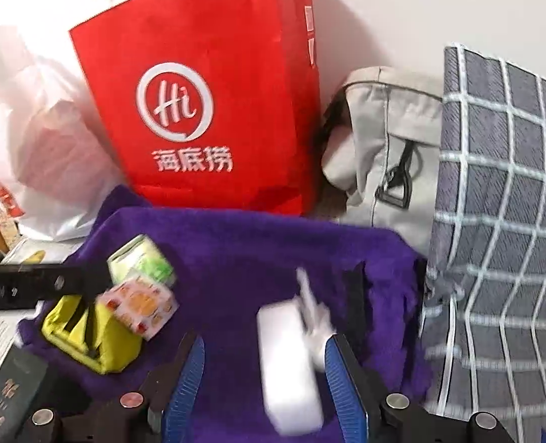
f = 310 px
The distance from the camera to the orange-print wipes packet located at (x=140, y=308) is 0.239 m.
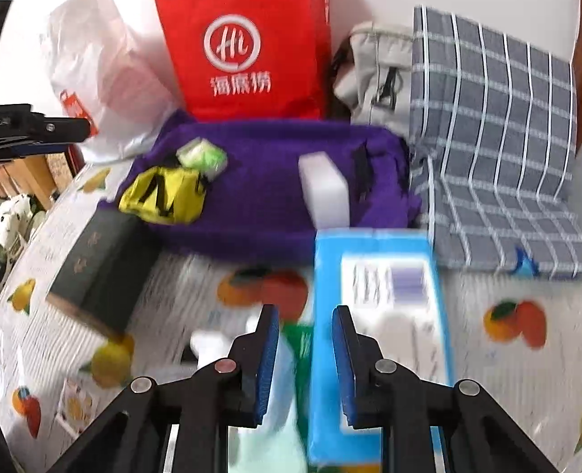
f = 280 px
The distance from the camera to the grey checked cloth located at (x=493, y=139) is 0.253 m.
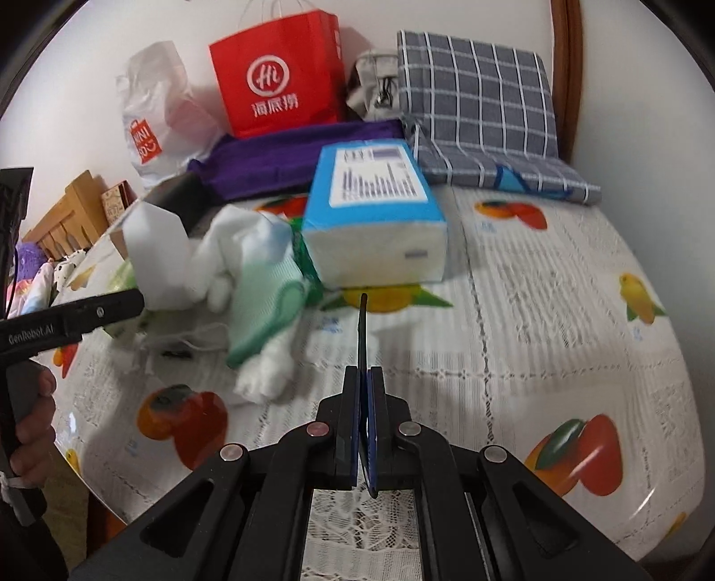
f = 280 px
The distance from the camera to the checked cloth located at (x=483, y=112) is 0.322 m.
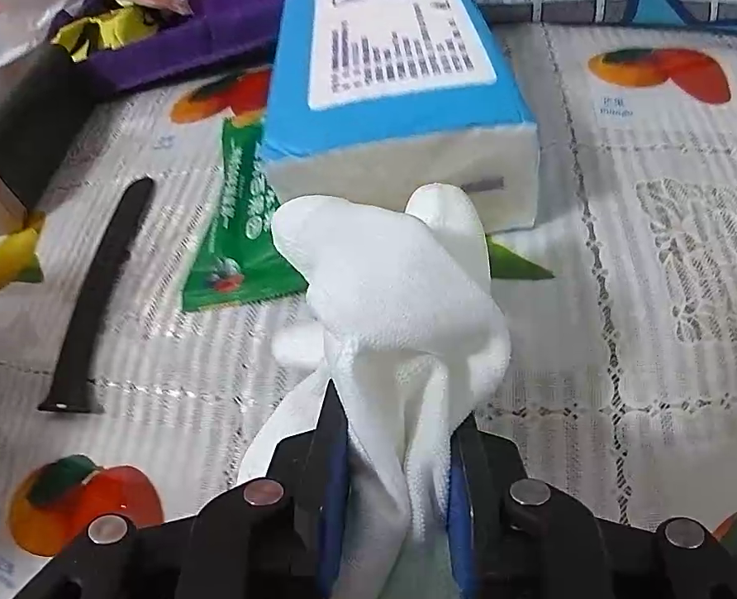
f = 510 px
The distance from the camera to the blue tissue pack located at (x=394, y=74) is 0.162 m.
